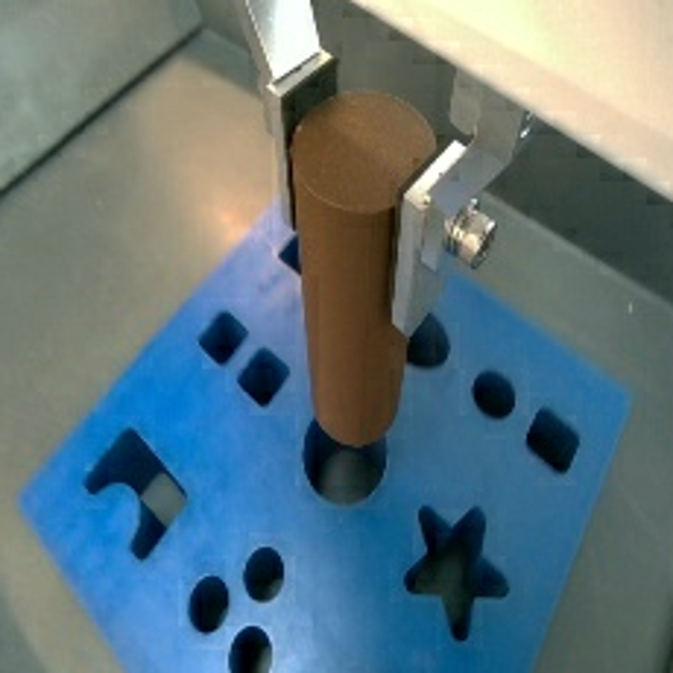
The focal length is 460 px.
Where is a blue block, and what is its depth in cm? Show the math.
Position in the image: (498, 455)
Endpoints: (91, 414), (559, 590)
Span in the image = √((559 − 91)² + (590 − 414)²) = 500 px
True span ≈ 24.0 cm
Depth = focal length × true span / span in the image = 460 × 24.0 / 500 = 22.1 cm
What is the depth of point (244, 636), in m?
0.202
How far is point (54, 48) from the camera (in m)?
0.411
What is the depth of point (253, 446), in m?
0.233
